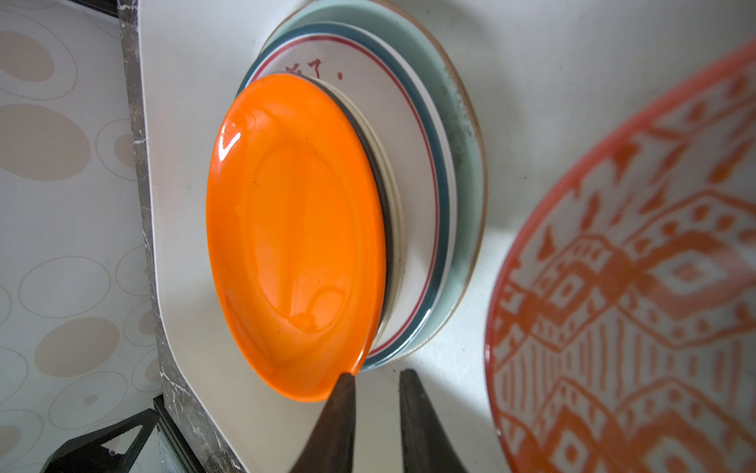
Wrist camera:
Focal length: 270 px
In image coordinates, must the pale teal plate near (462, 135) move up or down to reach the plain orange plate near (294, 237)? down
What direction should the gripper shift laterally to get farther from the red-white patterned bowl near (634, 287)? left
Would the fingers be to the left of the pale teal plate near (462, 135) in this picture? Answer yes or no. yes
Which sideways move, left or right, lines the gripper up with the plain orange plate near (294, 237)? left
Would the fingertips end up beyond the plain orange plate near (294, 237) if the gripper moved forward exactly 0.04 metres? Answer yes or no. no
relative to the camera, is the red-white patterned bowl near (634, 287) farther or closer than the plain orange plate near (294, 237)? closer
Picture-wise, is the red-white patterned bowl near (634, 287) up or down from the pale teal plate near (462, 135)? down
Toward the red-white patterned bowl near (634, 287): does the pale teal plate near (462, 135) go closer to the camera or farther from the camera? closer
